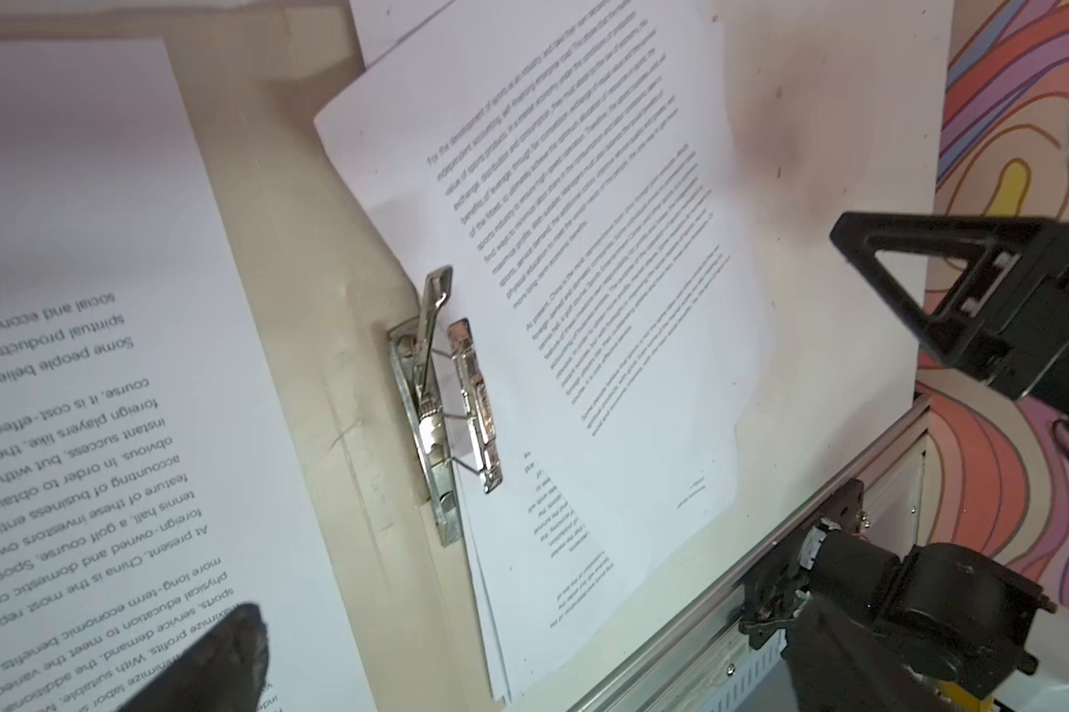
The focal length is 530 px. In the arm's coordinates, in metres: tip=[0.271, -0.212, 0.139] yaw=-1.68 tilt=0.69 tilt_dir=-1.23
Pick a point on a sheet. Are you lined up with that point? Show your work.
Sheet: pixel (33, 476)
Where the gripper would land if it went straight down: (304, 430)
Error right in the image ≈ -0.075 m
Error up in the image ≈ 0.003 m
Image right, in the arm's axes = (cos(yaw), sin(yaw)) = (cos(-1.68), sin(-1.68)) = (-0.109, -0.994)
Image up, in the arm's axes = (-sin(yaw), cos(yaw)) = (0.994, -0.109)
Move = error right × image right + error up × image up = -0.075 × (-0.109, -0.994) + 0.003 × (0.994, -0.109) = (0.011, 0.074) m
Goal = tip + move = (0.271, -0.212) + (0.011, 0.074) = (0.282, -0.138) m
Distance to move = √(0.011² + 0.074²) = 0.075 m
Lined up (within 0.02 m)? 0.075 ≥ 0.02, so no
